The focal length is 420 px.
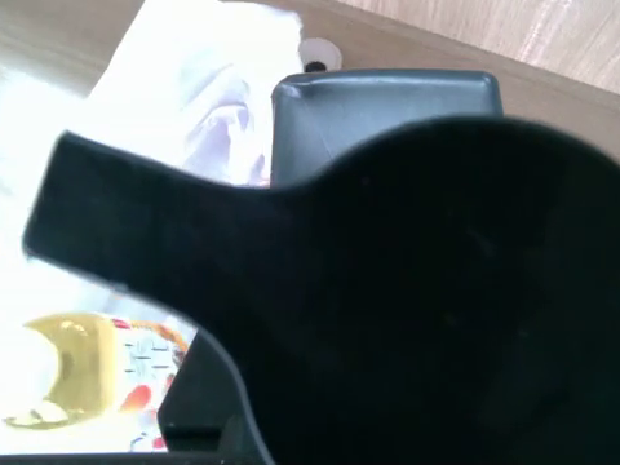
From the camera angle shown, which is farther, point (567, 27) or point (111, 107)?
point (567, 27)

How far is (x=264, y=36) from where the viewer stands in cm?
27.1

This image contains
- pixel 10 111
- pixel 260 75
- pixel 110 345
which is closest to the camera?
pixel 110 345

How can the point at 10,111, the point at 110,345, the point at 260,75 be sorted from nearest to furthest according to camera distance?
the point at 110,345 < the point at 260,75 < the point at 10,111

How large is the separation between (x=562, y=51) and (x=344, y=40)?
0.204 m

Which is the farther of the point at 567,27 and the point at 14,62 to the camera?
the point at 14,62

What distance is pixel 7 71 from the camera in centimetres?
47.0

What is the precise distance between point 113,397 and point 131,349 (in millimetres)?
29

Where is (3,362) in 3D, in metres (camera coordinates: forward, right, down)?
(0.177, -0.128, 0.054)

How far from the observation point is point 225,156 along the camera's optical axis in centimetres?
39.4

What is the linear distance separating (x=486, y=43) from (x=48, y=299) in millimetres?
428

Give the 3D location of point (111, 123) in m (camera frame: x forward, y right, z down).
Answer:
(0.266, -0.124, -0.068)

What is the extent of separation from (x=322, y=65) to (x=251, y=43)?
15.7 centimetres

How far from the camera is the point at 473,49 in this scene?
41.6cm

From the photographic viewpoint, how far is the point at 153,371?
0.270m

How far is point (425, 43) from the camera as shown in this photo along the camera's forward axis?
426 millimetres

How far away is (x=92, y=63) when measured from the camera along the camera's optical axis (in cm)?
46.1

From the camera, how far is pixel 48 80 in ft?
1.510

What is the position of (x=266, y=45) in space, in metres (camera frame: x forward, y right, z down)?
(0.276, -0.028, -0.122)

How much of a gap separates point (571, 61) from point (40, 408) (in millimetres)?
467

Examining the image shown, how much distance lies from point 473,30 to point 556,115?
11.2 cm

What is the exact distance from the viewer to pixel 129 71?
268mm
